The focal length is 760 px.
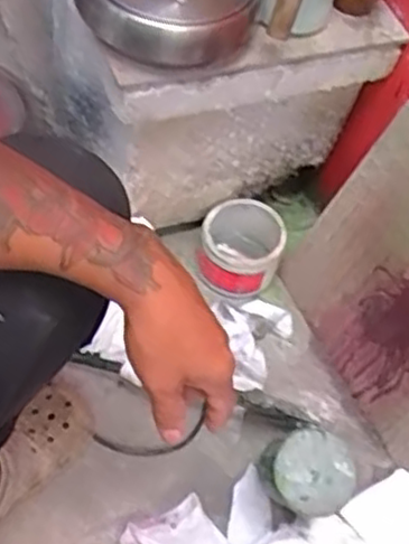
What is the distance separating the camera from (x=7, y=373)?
479mm

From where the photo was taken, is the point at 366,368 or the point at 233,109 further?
the point at 366,368

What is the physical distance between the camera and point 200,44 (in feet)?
2.277

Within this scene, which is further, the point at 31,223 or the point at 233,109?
the point at 233,109

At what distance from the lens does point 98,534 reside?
783mm

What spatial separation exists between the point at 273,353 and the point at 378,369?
125 mm

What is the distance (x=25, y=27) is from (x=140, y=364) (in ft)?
2.646

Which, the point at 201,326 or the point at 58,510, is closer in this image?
the point at 201,326

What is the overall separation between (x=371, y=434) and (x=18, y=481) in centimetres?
40.7

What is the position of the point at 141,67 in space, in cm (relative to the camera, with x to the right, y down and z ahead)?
(-5.9, -19.1, 70.2)

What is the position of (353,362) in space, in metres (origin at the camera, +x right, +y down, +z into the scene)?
(0.175, 0.107, 0.919)

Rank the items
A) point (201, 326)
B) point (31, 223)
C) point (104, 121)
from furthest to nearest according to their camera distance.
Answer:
1. point (104, 121)
2. point (201, 326)
3. point (31, 223)

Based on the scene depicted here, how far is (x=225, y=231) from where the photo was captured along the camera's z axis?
989 mm

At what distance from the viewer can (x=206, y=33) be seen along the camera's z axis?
0.691m

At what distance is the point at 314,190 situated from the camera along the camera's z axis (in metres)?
1.046

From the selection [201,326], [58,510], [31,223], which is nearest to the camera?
[31,223]

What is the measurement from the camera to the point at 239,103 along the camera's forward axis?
2.611 ft

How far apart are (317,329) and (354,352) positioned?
59 mm

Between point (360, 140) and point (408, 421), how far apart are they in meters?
0.334

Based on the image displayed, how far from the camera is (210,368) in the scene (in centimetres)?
50.3

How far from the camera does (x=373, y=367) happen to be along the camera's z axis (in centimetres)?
89.6

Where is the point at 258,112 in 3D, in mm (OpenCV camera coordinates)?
(58, -173, 826)

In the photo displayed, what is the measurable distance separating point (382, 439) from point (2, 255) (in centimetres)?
59.3
